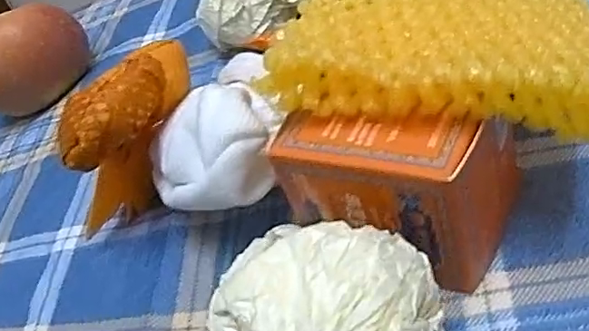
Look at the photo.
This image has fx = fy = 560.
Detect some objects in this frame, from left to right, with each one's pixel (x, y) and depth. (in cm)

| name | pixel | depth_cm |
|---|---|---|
| white cloth bundle | [210, 154] | 14.5 |
| orange cardboard box | [448, 187] | 11.0 |

